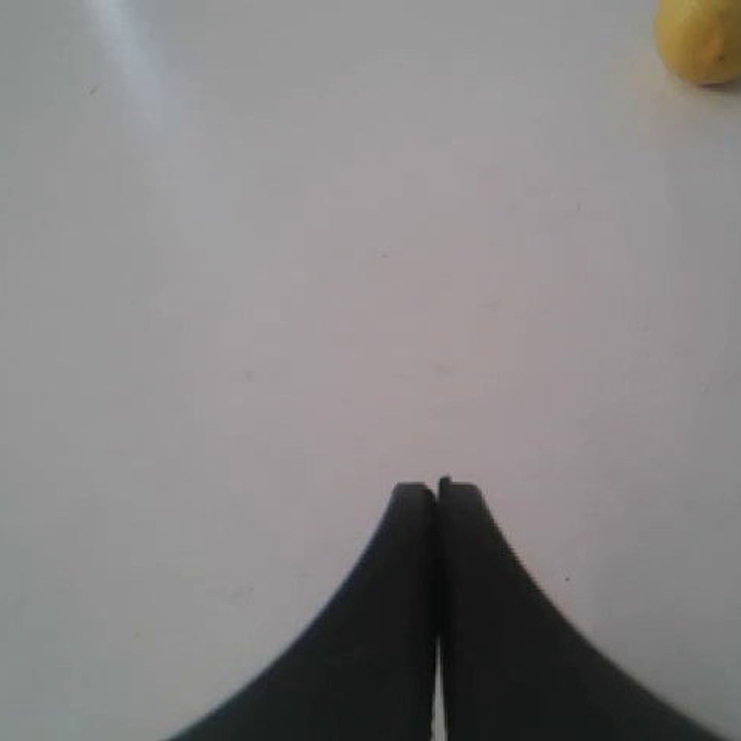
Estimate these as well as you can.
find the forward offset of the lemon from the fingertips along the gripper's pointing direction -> Around 10.4 in
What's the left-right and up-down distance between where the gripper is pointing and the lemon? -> 5.1 in to the right and 3.1 in up
